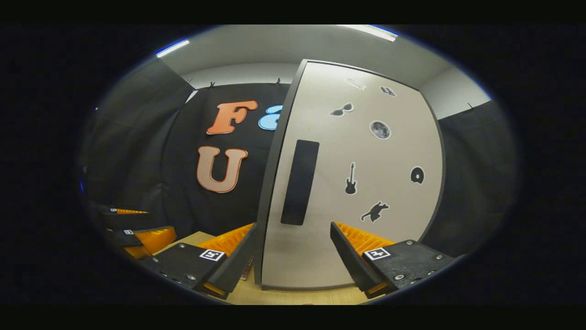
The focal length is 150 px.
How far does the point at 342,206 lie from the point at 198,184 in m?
0.821

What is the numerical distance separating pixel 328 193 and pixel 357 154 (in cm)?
10.0

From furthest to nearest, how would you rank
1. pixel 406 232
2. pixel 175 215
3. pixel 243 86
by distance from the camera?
pixel 243 86
pixel 175 215
pixel 406 232

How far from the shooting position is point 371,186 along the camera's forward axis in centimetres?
24.8

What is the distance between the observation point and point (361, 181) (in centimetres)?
25.0

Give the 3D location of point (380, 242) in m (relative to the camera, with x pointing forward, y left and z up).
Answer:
(0.084, -0.066, -0.064)

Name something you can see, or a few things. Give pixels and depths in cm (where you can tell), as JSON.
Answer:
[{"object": "black handle", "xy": [300, 182]}, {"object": "tabletop", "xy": [293, 297]}, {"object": "cabinet door", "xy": [361, 183], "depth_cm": 24.9}]

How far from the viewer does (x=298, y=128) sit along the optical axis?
0.272 metres

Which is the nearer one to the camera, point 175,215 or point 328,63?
point 328,63

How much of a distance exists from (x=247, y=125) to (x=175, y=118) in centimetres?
65.7

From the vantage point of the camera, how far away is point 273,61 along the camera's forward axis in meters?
1.551

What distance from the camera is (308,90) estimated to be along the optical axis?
11.52 inches

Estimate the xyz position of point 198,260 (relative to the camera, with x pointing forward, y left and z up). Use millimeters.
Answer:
(53, 54, -60)

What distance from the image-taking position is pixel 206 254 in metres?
0.063

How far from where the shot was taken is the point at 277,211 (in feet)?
0.816

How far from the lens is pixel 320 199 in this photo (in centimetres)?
24.8

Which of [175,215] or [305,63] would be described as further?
[175,215]

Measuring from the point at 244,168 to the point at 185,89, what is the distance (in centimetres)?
95.7
